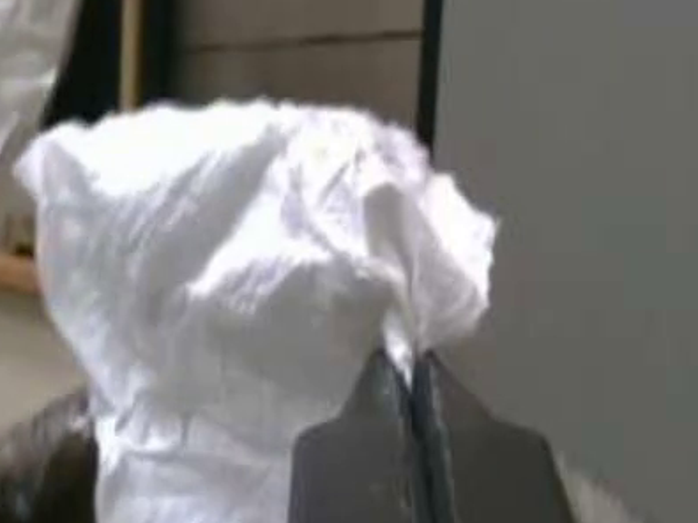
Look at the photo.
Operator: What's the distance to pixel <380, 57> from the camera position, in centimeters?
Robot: 84.5 cm
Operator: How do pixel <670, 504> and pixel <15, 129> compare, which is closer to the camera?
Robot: Pixel <670, 504>
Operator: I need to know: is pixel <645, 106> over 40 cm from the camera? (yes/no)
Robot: Yes
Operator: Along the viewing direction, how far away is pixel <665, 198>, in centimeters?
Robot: 66.9 cm
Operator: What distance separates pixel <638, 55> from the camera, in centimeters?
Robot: 68.2 cm
